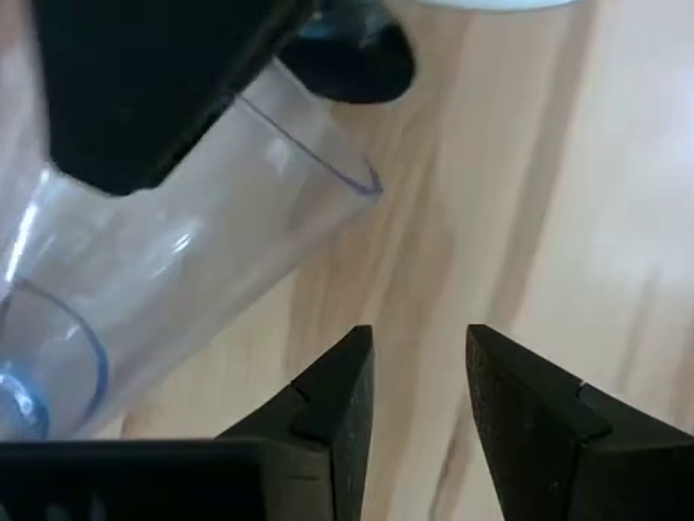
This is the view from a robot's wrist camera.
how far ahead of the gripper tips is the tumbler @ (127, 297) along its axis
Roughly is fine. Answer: About 6cm along the axis.
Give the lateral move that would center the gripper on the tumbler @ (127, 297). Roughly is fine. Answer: Probably 10cm to the left.
